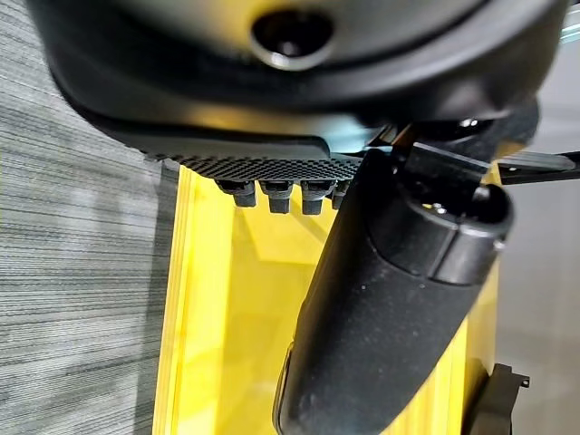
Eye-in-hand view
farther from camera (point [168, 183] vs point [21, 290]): point [168, 183]
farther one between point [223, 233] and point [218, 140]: point [223, 233]
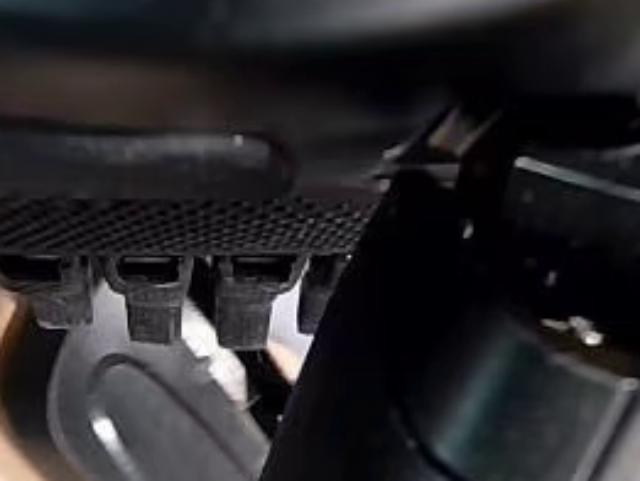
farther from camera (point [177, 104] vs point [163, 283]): point [163, 283]
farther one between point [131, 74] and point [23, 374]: point [23, 374]
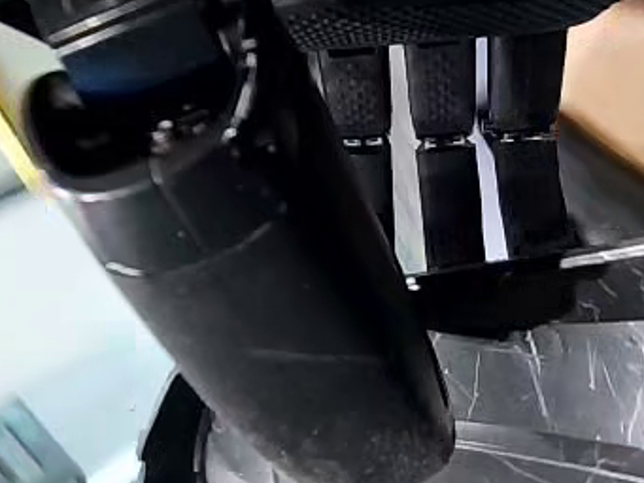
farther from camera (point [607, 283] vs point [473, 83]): point [473, 83]
